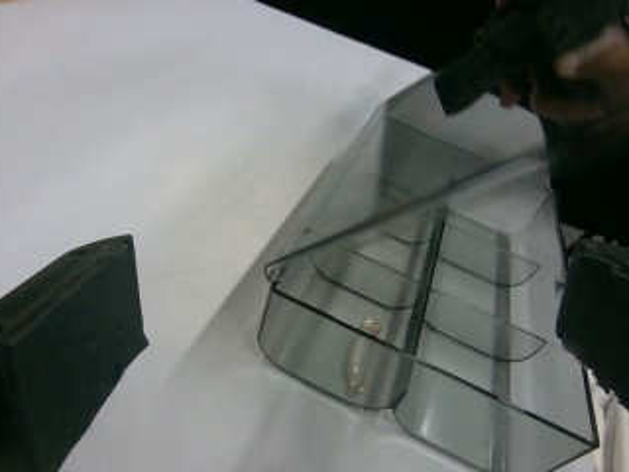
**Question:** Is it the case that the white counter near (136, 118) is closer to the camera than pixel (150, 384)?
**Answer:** no

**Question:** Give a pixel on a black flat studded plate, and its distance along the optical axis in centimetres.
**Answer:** There isn't a black flat studded plate in this view.

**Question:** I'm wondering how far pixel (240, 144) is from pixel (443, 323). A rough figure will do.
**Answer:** Close to 18 centimetres.

